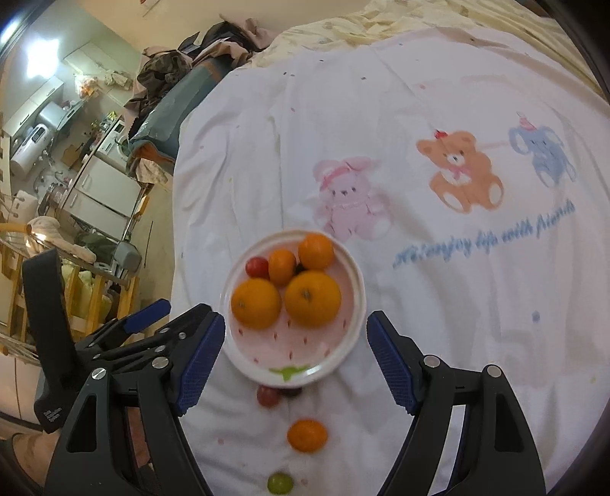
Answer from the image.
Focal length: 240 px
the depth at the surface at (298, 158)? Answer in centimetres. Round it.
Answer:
37 centimetres
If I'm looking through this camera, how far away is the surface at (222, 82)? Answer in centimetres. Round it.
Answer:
53 centimetres
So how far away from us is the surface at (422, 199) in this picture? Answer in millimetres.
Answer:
246 millimetres
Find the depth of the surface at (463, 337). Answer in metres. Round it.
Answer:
0.18 metres
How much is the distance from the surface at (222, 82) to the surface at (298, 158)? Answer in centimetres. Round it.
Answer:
44 centimetres
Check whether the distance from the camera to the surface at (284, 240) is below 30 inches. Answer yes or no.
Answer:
yes
